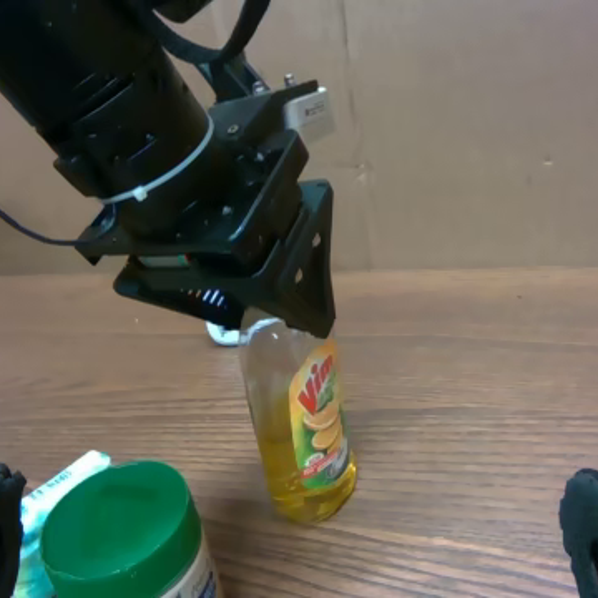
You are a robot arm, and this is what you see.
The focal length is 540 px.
the lid located at (x=120, y=537) distance along gripper axis: 3.6 inches
the lid located at (x=120, y=537) left/right from fingers: 3.1 inches to the left
